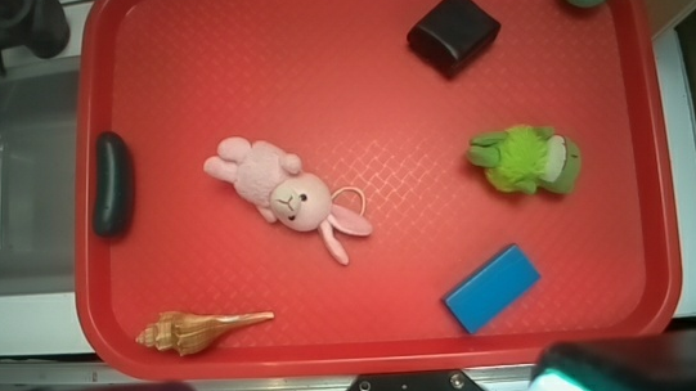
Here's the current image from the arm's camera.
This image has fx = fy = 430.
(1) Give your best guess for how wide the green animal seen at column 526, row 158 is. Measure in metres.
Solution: Roughly 0.044 m.
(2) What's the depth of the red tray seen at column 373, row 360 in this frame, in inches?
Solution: Roughly 11.2 in.
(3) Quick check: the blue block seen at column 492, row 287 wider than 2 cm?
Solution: Yes.
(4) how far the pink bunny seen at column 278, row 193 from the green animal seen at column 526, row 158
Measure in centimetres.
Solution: Roughly 15.7 cm.
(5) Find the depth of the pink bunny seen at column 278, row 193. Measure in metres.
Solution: Roughly 0.265 m.
